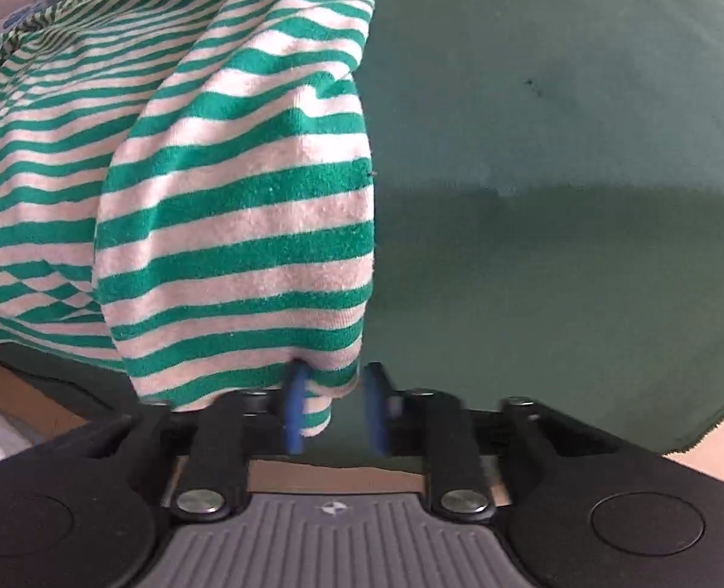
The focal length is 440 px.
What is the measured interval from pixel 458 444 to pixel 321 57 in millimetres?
129

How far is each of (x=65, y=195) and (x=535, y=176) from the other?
185 millimetres

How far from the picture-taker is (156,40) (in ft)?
0.735

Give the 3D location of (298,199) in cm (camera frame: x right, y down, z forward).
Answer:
(-1.7, -2.6, 12.1)

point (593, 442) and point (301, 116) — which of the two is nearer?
point (593, 442)

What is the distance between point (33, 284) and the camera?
18.1 centimetres

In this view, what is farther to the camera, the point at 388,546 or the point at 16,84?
the point at 16,84

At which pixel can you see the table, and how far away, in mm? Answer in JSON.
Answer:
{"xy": [576, 169], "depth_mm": 124}

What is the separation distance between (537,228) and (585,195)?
0.062 feet

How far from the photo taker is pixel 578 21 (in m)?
0.168

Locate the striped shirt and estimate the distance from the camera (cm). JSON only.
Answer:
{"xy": [237, 205], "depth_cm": 12.5}

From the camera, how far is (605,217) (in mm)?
126

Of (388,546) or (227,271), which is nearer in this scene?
(388,546)

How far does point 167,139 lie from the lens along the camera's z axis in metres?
0.129

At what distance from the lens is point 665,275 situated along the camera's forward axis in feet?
0.451

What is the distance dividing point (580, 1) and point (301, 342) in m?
0.217

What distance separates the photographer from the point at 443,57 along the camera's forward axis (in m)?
0.164

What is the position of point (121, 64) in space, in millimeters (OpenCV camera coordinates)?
(-144, -136, 217)

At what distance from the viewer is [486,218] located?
13.4 centimetres
